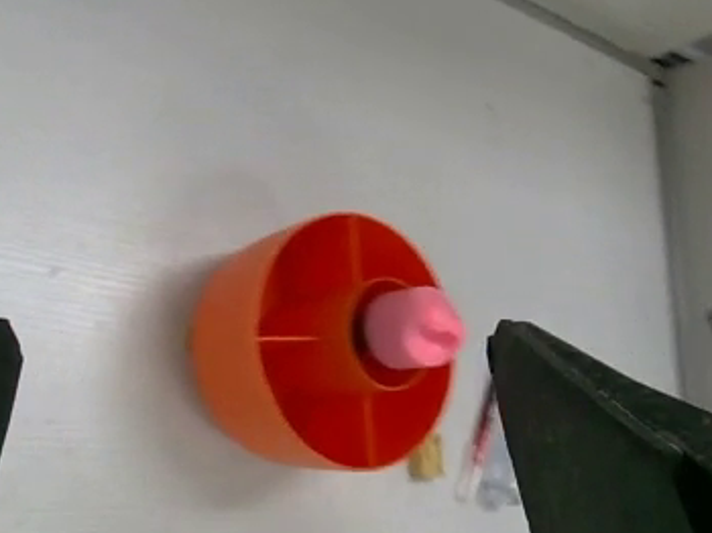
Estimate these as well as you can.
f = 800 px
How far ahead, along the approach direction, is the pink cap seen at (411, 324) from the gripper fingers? Looking down the gripper's axis, the fingertips are behind the pink cap seen at (411, 324) by 5.5 in.
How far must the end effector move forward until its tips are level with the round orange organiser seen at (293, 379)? The axial distance from the jaws to the round orange organiser seen at (293, 379) is 5.9 in.
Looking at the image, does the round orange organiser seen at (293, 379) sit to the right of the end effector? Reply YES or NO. YES
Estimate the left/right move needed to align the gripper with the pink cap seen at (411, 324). The side-to-side move that centers the gripper on the pink cap seen at (411, 324) is 2.8 in to the right.
